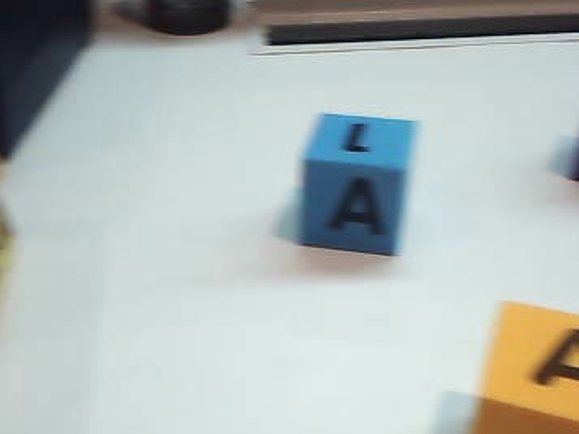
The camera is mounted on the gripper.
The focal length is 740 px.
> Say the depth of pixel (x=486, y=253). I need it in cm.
36.8
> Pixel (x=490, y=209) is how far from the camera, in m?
0.404
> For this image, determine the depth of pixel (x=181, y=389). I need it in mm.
291
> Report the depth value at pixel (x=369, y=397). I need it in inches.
11.3
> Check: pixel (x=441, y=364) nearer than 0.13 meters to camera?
Nope
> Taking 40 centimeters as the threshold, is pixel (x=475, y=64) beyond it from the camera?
Yep
